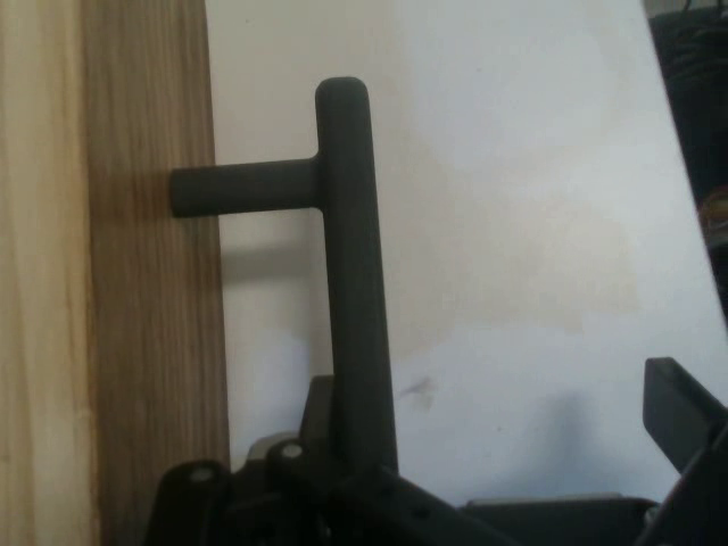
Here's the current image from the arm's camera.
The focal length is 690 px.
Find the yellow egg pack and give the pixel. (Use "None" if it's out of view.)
None
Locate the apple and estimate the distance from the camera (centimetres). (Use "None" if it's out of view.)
None
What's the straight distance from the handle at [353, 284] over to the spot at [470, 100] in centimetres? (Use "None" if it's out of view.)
12.4 cm
